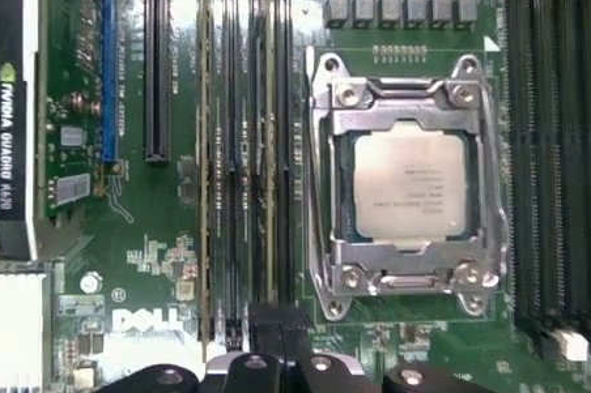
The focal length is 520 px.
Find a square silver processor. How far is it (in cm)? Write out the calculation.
Location: (405, 220)
Endpoints: (306, 183), (498, 178)
Apparent size = sqrt((498 - 306)**2 + (183 - 178)**2) = 192 px
True size ~ 7.6 cm
Depth = focal length * true size / apparent size = 520 * 7.6 / 192 = 20.6 cm
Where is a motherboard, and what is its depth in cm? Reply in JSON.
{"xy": [175, 69], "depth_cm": 20.1}
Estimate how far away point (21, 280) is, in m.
0.187
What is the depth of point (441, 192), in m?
0.197
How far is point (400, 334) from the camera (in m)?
0.201
